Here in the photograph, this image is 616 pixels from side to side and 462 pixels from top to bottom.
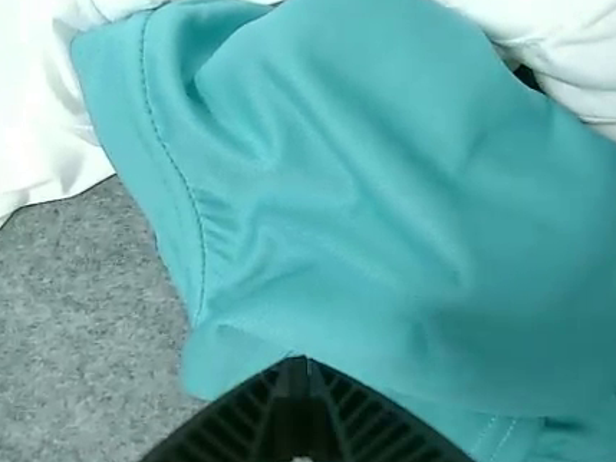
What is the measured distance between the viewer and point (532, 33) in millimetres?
188

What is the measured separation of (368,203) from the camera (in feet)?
0.573

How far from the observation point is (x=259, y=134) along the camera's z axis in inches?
7.13

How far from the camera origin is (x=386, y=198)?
0.169 metres

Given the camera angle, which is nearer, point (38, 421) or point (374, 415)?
point (374, 415)

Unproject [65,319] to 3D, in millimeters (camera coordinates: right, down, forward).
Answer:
(-91, 33, 248)

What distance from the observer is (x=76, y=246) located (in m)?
0.250

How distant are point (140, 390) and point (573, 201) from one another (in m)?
0.165

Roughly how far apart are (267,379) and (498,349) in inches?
3.32

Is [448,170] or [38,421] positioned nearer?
[448,170]

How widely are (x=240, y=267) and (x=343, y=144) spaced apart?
0.068 m

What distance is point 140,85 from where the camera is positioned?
0.630 ft

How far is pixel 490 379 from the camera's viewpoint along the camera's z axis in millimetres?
183

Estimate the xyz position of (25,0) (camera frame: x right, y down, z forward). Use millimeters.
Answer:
(-86, -70, 209)

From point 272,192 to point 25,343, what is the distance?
0.399 ft

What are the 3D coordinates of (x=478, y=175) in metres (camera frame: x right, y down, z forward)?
(0.047, -0.015, 0.178)

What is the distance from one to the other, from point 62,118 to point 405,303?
0.129 meters

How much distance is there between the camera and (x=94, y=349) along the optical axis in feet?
0.804

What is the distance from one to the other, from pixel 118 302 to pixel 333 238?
10.0 cm

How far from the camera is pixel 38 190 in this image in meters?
0.246

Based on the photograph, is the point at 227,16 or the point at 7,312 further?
the point at 7,312

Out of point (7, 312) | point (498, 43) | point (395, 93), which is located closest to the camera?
point (395, 93)

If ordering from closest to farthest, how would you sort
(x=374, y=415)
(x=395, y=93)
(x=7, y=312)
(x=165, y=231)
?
(x=374, y=415) → (x=395, y=93) → (x=165, y=231) → (x=7, y=312)
